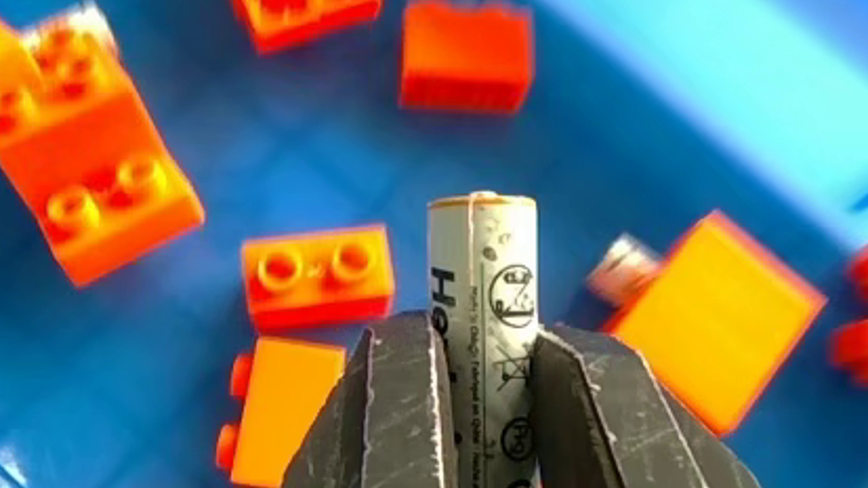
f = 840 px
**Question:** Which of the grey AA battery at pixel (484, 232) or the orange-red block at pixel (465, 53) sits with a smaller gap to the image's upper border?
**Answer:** The orange-red block

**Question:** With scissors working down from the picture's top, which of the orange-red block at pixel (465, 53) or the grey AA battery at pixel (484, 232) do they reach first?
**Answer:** The orange-red block

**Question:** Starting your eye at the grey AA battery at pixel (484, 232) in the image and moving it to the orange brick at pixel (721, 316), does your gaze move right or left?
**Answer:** Right

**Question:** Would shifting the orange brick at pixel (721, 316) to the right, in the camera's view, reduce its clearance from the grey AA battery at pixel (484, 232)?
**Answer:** No

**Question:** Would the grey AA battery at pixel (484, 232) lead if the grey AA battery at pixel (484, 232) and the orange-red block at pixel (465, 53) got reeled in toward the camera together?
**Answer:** Yes

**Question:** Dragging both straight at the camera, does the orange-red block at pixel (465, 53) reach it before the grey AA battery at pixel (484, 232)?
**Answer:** No

